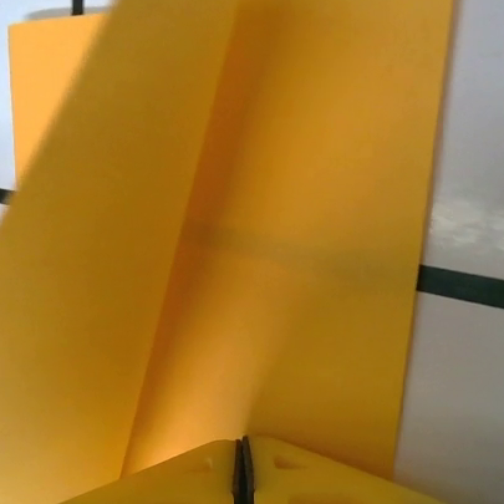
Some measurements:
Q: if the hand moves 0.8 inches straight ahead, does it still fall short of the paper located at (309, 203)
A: No
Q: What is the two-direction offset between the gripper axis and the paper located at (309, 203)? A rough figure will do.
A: 0.01 meters to the right / 0.05 meters up
